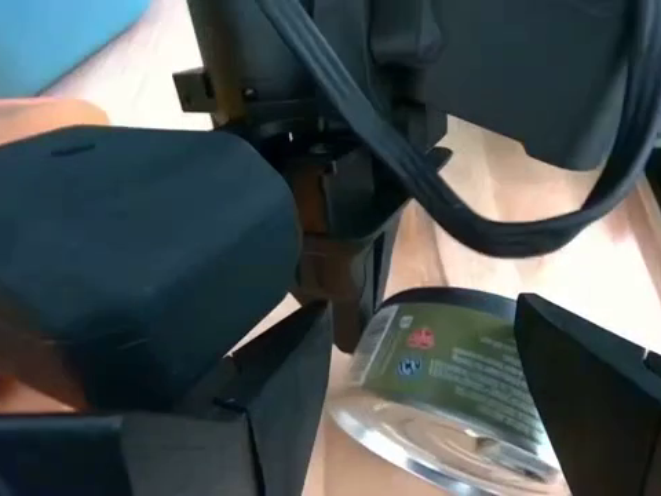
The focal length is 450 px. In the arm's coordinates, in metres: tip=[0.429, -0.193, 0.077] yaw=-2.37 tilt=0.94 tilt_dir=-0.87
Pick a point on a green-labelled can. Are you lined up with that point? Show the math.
Green-labelled can: at (453, 379)
Spot straight below the gripper: (423, 348)
Error right in the picture: about 0.007 m
Error up in the picture: about -0.008 m
Picture right, in the arm's axes = (cos(yaw), sin(yaw)) = (cos(-2.37), sin(-2.37)) = (-0.717, -0.697)
Picture up, in the arm's axes = (-sin(yaw), cos(yaw)) = (0.697, -0.717)
Move = error right * picture right + error up * picture up = 0.007 * (-0.717, -0.697) + (-0.008) * (0.697, -0.717) = (-0.011, 0.001) m
Target = tip + move = (0.429, -0.193) + (-0.011, 0.001) = (0.418, -0.192) m
Length of the move = sqrt((-0.011)^2 + 0.001^2) = 0.011 m
Lined up (within 0.02 m)? 0.011 < 0.02, so yes
